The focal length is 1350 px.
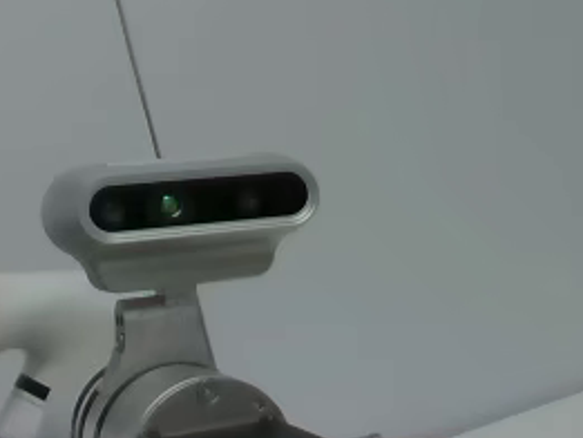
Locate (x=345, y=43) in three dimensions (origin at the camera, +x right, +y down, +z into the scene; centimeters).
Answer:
(3.6, -12.0, 91.9)

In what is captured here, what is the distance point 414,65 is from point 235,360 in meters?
0.24

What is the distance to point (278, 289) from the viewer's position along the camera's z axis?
0.92m

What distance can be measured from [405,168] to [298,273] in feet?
0.34

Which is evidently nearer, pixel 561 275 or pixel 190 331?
pixel 190 331

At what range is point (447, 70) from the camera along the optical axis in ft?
3.08

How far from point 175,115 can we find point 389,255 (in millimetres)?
178

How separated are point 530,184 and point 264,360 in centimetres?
22.9

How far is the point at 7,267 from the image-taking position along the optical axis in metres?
0.87

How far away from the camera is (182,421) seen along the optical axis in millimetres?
471

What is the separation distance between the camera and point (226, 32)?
897 millimetres

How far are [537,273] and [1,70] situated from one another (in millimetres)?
397

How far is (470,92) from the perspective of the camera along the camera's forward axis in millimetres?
946

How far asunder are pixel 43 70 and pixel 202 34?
0.343 ft

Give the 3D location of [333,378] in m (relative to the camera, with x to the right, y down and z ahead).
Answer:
(0.029, 0.109, 0.930)

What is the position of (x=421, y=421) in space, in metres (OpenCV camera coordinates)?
(0.091, 0.141, 0.949)

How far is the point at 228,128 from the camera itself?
2.957ft

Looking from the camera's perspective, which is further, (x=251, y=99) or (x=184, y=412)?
(x=251, y=99)

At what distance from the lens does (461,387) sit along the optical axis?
95.7 centimetres

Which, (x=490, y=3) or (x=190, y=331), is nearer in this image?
(x=190, y=331)

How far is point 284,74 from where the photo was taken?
2.982ft
